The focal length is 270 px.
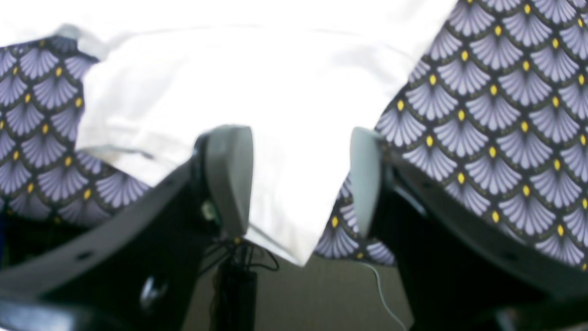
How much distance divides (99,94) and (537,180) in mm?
297

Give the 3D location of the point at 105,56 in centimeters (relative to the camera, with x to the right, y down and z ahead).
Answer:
(-13.0, -7.5, 18.5)

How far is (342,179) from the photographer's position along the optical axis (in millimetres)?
174

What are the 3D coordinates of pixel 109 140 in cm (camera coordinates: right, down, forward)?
(-12.3, -1.7, 18.1)

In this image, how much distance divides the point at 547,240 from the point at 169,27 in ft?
0.93

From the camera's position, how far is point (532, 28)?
16.9 centimetres

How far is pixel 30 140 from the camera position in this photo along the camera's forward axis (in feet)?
0.61

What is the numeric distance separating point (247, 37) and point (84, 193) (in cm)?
15.2

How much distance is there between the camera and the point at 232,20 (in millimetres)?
181

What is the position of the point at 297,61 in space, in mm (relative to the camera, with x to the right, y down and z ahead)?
(3, -70, 180)

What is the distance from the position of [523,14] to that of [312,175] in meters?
0.18

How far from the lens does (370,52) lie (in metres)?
0.18

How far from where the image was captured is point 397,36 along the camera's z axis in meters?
0.18

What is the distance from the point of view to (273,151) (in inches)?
6.95

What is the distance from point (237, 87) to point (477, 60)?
0.16 meters

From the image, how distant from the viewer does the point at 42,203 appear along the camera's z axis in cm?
18.4

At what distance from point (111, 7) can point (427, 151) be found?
238 millimetres

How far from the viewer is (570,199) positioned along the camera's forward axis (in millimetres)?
166
